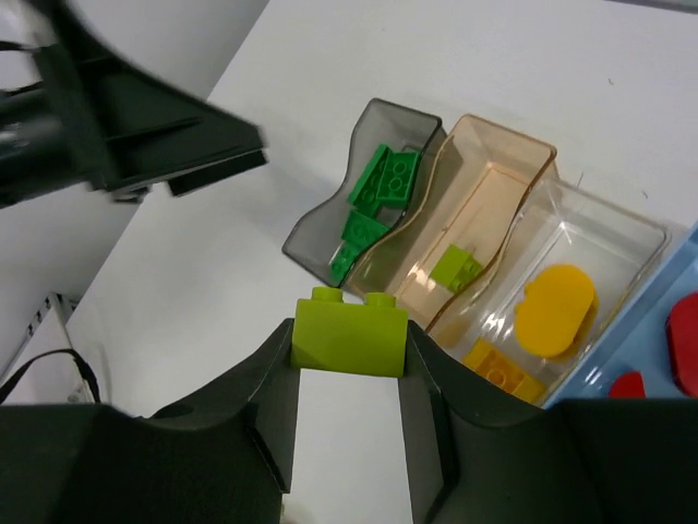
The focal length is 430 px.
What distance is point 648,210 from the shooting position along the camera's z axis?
0.966ft

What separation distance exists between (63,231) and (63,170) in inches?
22.60

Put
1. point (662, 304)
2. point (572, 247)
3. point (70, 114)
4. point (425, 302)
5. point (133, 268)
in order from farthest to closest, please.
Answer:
point (133, 268)
point (425, 302)
point (572, 247)
point (662, 304)
point (70, 114)

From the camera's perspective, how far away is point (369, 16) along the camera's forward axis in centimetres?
50.8

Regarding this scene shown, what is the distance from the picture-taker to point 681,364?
0.237 m

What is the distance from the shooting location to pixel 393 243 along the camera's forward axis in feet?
1.172

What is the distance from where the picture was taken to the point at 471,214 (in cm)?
36.5

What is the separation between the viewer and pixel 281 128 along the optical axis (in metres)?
0.538

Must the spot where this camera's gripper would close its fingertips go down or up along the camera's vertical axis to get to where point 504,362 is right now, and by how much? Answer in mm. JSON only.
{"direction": "down", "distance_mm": 45}

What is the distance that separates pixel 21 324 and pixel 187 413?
0.904 metres

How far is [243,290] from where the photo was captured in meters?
0.491

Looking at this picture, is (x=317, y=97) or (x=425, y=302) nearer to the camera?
(x=425, y=302)

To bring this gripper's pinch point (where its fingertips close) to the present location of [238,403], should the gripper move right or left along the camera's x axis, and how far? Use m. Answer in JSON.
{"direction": "left", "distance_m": 0.019}

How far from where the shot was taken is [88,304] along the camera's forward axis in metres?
0.680

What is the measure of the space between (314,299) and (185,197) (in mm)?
549

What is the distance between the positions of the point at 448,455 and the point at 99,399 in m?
0.653

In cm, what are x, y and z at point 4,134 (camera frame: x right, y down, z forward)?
(-19.2, -7.2, 23.2)

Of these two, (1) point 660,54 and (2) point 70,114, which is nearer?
(2) point 70,114

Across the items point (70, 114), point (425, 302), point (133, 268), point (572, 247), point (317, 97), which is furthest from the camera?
point (133, 268)

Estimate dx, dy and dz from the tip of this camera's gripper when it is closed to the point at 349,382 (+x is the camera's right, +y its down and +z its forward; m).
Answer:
(-0.004, 0.081, 0.235)

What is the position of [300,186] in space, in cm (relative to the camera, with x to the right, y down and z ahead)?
(-6.4, -9.2, 48.9)

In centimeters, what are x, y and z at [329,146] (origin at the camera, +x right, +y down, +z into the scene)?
(-3.0, -13.5, 48.1)

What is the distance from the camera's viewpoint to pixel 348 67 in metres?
0.502

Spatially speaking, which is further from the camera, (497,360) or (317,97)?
(317,97)

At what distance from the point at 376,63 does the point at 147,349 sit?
0.456 meters

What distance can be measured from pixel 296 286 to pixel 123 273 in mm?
351

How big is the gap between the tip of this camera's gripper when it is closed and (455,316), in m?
0.177
